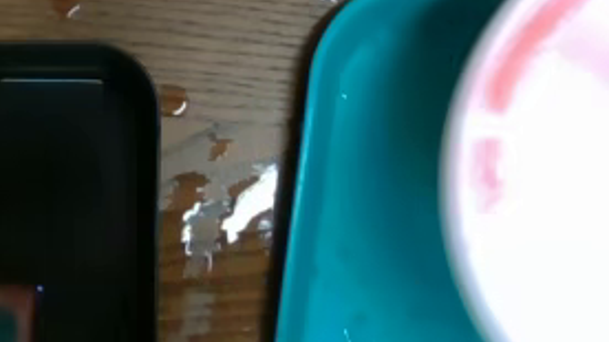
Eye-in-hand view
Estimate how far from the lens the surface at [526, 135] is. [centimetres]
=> 26.7 cm
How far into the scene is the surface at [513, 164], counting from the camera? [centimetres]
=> 26.5 cm
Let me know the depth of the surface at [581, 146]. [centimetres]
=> 27.9 cm
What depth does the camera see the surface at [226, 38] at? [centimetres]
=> 29.6 cm
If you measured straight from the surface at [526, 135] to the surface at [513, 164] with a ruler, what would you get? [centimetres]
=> 1.1 cm
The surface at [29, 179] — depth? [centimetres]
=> 27.2 cm
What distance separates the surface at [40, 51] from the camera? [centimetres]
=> 24.8 cm
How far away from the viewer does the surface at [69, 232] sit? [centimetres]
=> 27.5 cm
